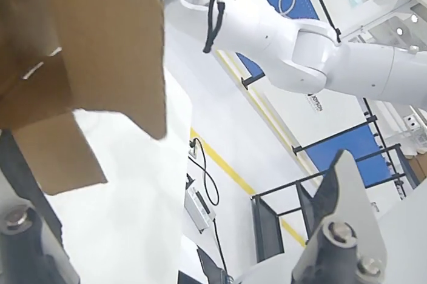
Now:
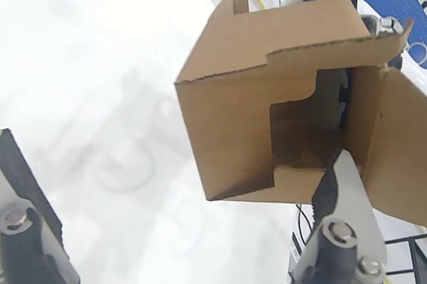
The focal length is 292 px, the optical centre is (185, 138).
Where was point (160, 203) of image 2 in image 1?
hidden
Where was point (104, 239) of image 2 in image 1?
out of view
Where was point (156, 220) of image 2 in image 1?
hidden
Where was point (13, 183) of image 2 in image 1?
on the gripper
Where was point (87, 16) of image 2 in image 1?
out of view
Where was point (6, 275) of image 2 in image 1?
on the gripper
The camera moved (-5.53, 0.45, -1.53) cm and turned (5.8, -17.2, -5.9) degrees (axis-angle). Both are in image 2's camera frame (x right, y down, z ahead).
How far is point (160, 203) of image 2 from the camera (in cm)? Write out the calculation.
Match in image 1: hidden, so can't triangulate
Depth by eye ≈ 34.1 cm
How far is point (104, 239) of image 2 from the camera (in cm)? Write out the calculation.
Match in image 1: out of view, so can't triangulate
Depth by eye ≈ 27.7 cm
